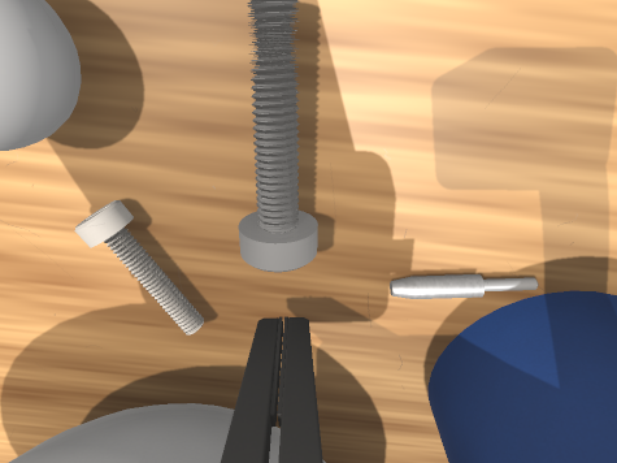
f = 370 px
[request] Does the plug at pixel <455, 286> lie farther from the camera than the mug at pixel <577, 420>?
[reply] Yes.
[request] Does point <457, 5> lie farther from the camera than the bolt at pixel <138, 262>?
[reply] No.
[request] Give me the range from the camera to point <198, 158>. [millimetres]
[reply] ~108 mm.
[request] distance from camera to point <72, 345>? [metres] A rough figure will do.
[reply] ~0.14 m.
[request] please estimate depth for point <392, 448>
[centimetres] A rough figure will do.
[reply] ~17 cm.
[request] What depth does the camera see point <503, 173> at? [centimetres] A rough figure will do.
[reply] ~11 cm.
